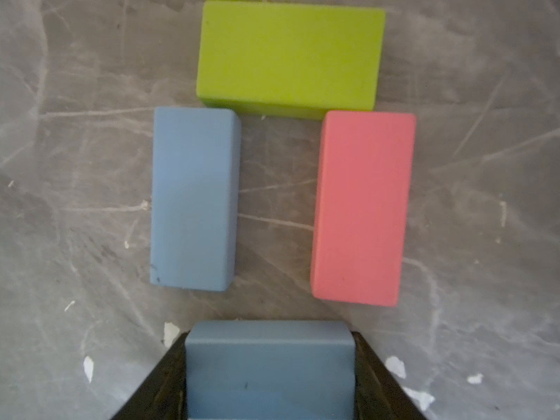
What's the depth of the green block @ column 288, row 58 in this frame?
Answer: 73 mm.
What is the distance between the camera and the light blue block @ column 193, row 197?
Answer: 77 mm.
depth of point column 49, row 86
Answer: 86 mm.
Please verify whether the lens is less than 170 mm from point column 401, row 225. True or false?
Answer: True.
